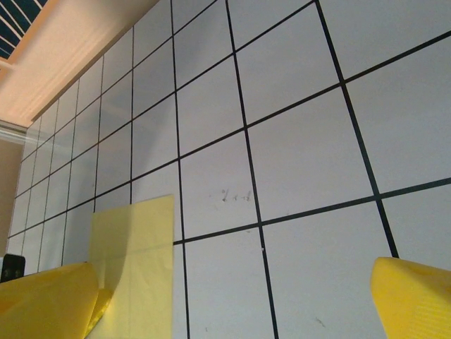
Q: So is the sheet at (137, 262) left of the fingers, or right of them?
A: Left for the sheet at (137, 262).
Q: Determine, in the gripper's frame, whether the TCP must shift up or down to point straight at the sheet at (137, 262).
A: It's down in the gripper's frame.
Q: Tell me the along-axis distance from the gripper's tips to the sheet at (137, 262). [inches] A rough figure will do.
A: About 8 in along the axis.
